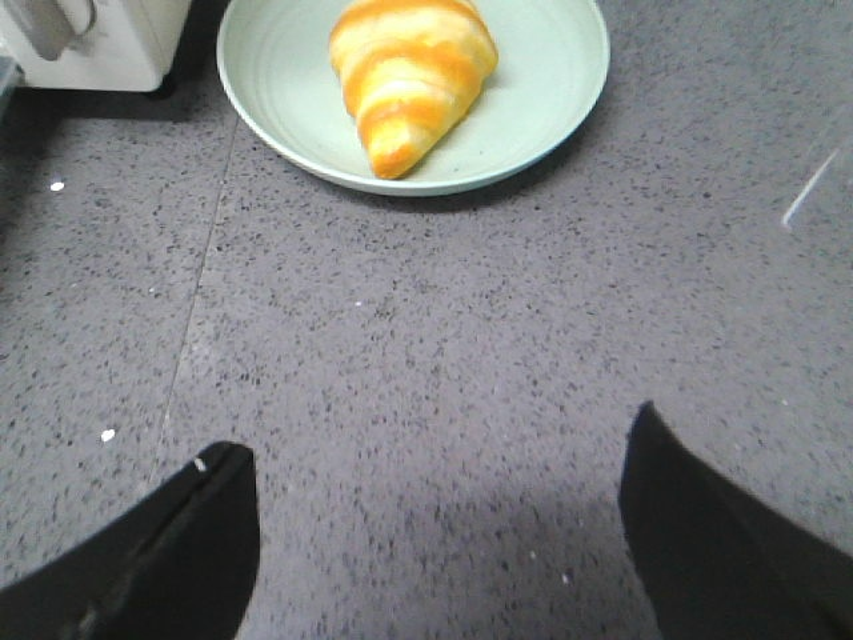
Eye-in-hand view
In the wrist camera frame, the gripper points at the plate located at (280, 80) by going up.
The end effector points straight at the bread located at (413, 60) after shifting 9 mm to the left and 70 mm up.
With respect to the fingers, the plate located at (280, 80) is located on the left.
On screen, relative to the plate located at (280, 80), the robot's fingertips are lower.
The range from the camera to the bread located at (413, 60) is 304 mm.
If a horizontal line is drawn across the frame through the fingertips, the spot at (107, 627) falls below it.
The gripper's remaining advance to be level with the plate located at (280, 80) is 267 mm.
